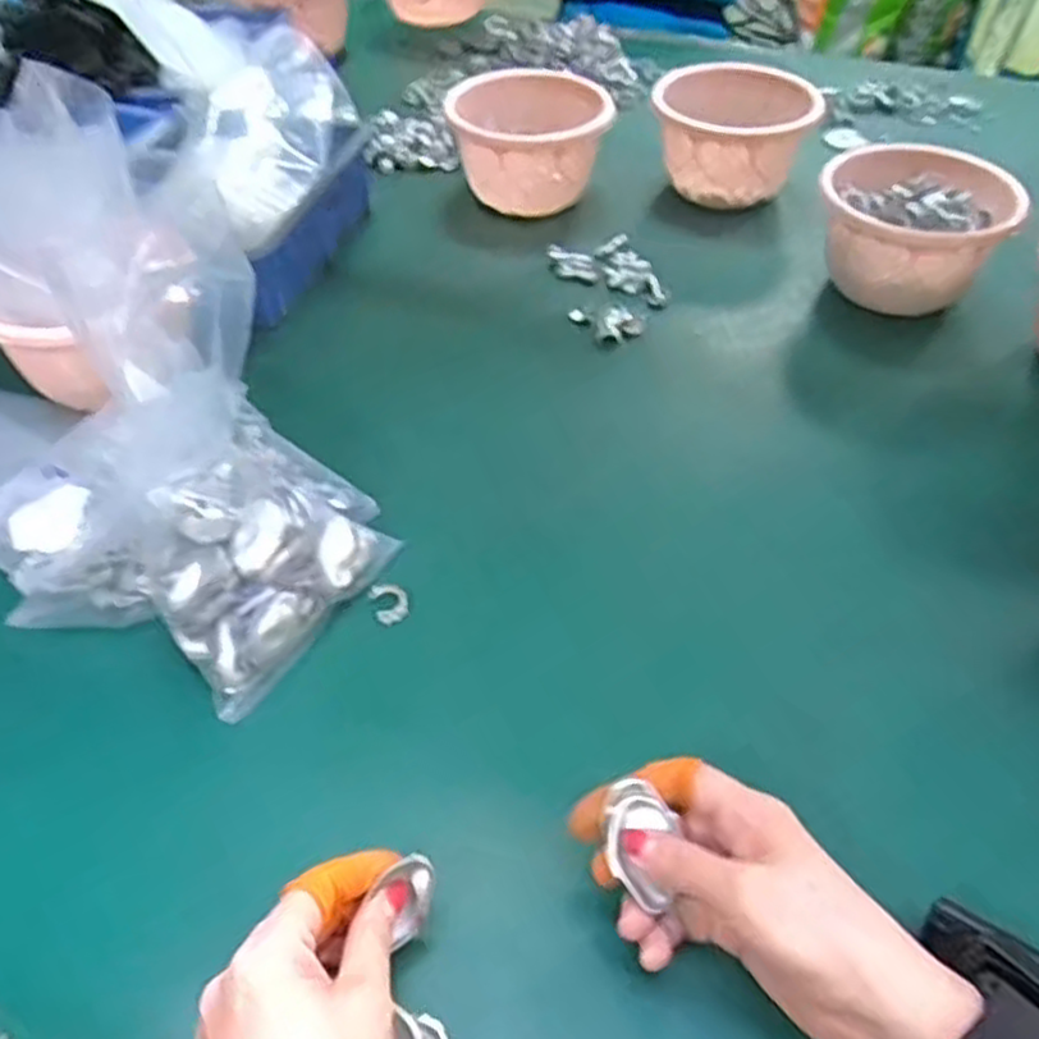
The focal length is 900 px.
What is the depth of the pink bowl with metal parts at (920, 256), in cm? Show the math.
Endpoints: (825, 208), (1030, 208)
Actual size ≈ 16.6 cm
Apparent size = 1030 − 825 = 205 px
Distance from the camera = focal length × actual size ÷ apparent size = 900 × 16.6 ÷ 205 = 72.9 cm
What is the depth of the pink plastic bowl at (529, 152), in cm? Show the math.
Endpoints: (445, 117), (616, 117)
Actual size ≈ 16.0 cm
Apparent size = 616 − 445 = 171 px
Distance from the camera = focal length × actual size ÷ apparent size = 900 × 16.0 ÷ 171 = 84.2 cm
